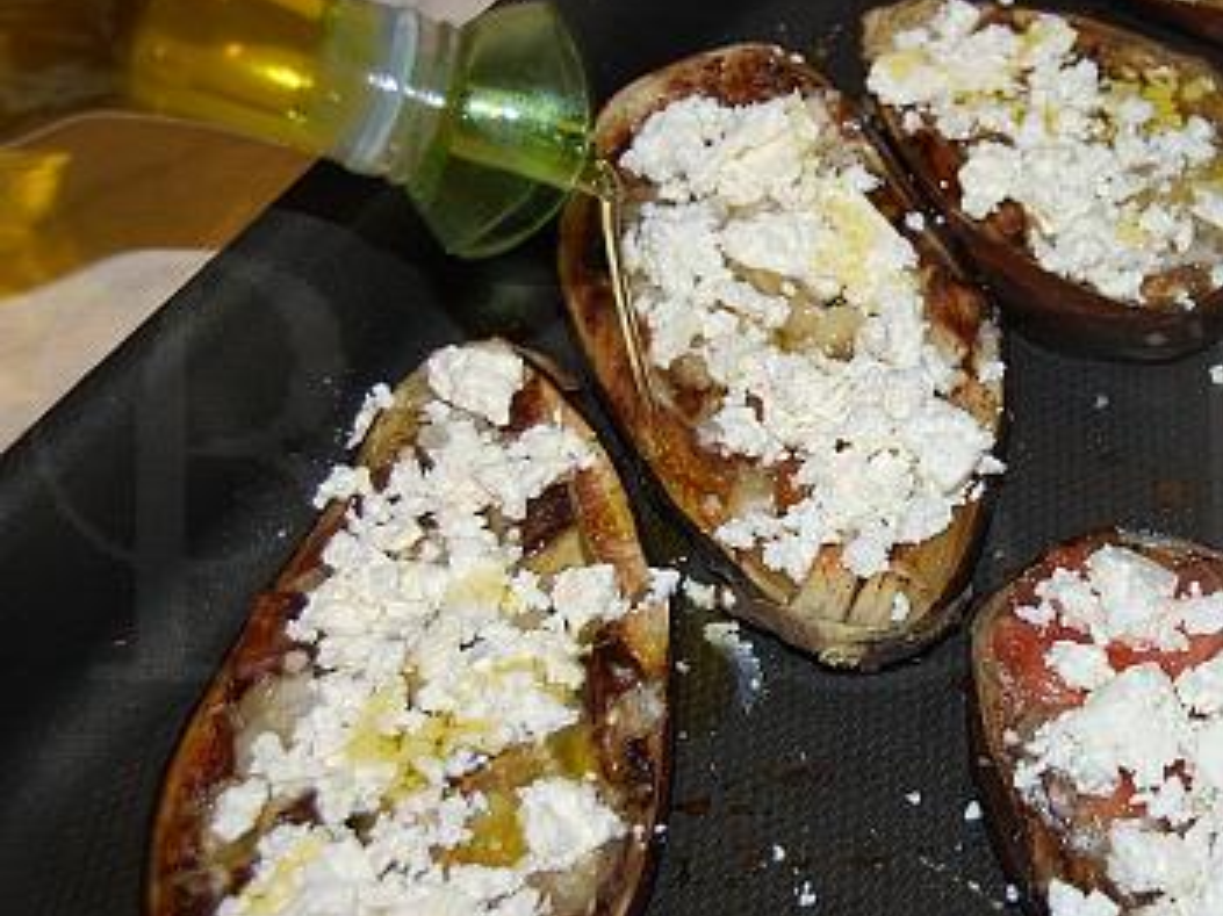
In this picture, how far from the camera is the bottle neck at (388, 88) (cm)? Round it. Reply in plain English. In this image, the depth of the bottle neck at (388, 88) is roughly 58 cm.
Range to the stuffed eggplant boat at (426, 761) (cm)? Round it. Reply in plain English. The depth of the stuffed eggplant boat at (426, 761) is 59 cm.
